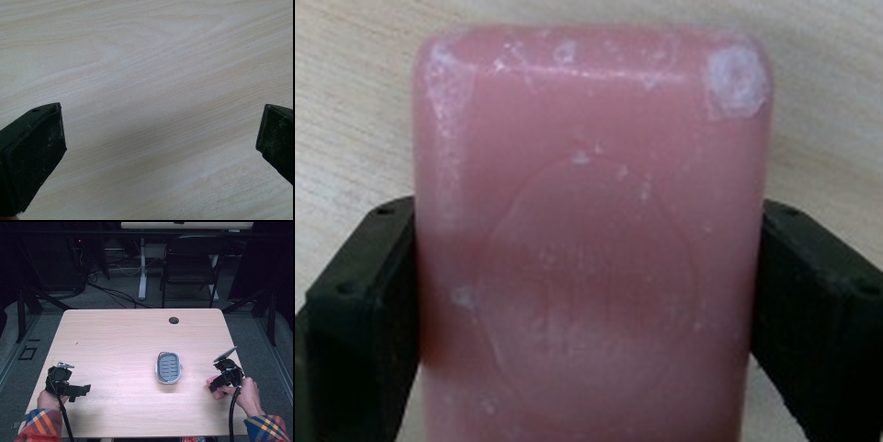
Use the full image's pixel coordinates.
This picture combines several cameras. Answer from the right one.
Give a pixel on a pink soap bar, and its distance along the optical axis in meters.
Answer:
[591, 268], 0.078 meters

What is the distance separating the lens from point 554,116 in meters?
0.07

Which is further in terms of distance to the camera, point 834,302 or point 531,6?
point 531,6

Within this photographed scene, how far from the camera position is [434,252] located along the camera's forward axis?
0.08 meters

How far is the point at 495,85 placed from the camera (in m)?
0.07

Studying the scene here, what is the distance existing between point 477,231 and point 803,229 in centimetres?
4.8

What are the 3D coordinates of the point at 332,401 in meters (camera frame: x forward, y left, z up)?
(0.070, 0.033, -0.023)

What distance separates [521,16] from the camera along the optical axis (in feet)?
0.38

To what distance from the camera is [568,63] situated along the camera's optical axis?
0.07 metres

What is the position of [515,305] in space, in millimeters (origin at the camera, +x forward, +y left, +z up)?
(79, 10, -12)

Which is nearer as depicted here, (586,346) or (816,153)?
(586,346)

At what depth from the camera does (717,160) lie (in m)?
0.07

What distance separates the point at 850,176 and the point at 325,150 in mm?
114

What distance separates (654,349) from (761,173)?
1.11 inches

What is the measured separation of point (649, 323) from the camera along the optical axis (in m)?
0.08

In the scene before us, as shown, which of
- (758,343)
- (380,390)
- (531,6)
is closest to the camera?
(380,390)

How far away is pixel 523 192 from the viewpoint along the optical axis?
0.08m

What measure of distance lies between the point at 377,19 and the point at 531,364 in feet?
0.27
